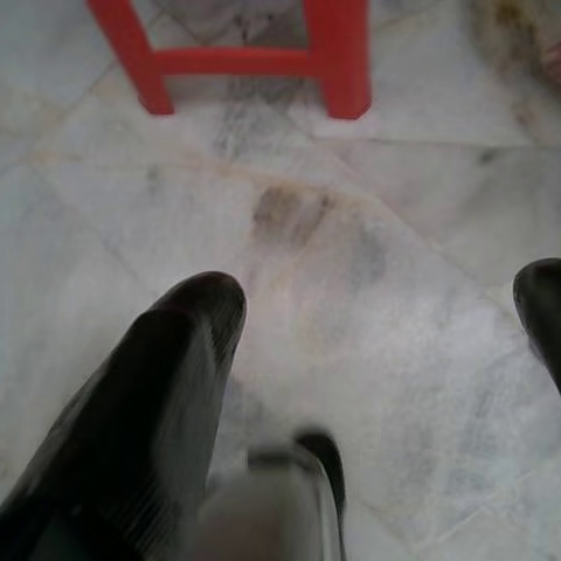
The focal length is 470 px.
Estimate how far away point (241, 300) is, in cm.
10.4
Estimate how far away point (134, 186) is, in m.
0.696
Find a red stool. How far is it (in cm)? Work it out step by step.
Location: (336, 59)
Edges: (119, 59), (367, 59)
Apparent size = 367 - 119 = 248 px
Physical size ≈ 30.1 cm
Distance = focal length · physical size / apparent size = 470 · 30.1 / 248 = 57.0 cm
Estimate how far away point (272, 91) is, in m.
0.692
